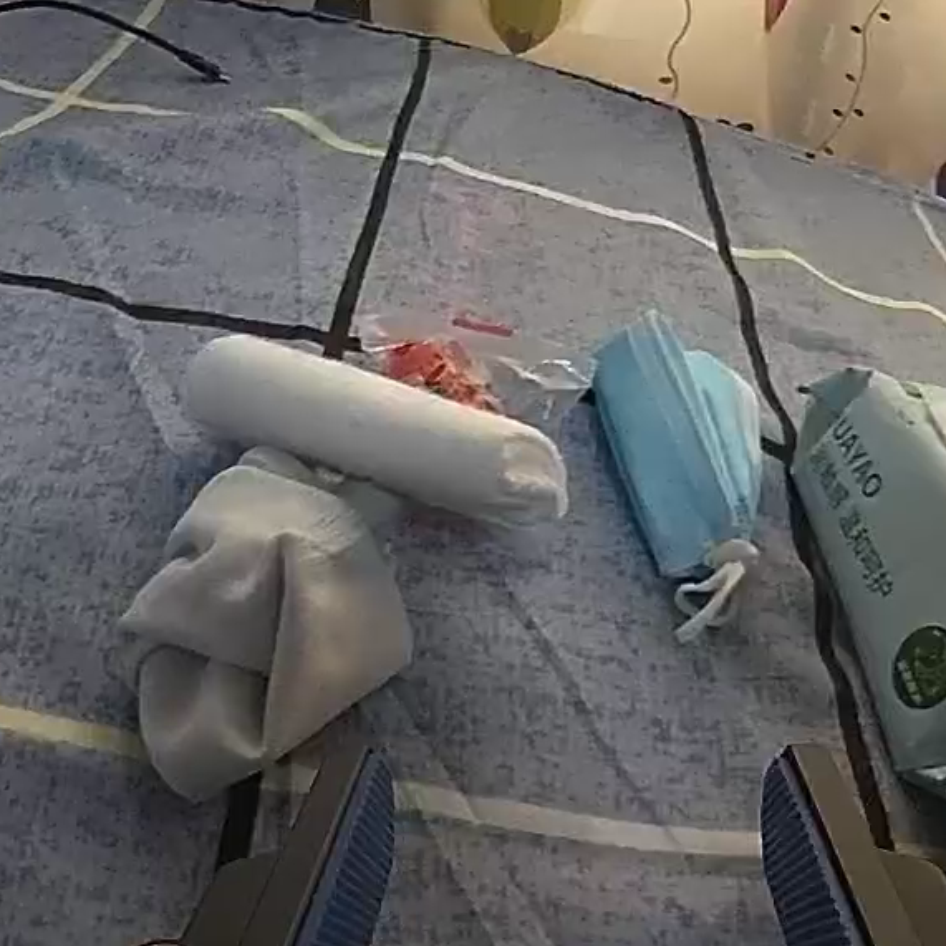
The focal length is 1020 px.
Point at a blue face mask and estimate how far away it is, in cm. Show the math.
Location: (680, 421)
Edges: (623, 492), (759, 444)
Size in the image = sqrt((759 - 623)^2 + (492 - 444)^2) = 144 px
Actual size ≈ 4.5 cm
Distance from the camera = focal length * actual size / size in the image = 1020 * 4.5 / 144 = 31.9 cm
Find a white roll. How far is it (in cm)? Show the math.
Location: (257, 391)
Edges: (364, 477), (396, 381)
Size in the image = sqrt((396 - 364)^2 + (477 - 381)^2) = 101 px
Actual size ≈ 2.5 cm
Distance from the camera = focal length * actual size / size in the image = 1020 * 2.5 / 101 = 25.2 cm
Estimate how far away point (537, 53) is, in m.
0.57
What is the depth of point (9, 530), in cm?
23.7
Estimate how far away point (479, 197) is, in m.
0.43
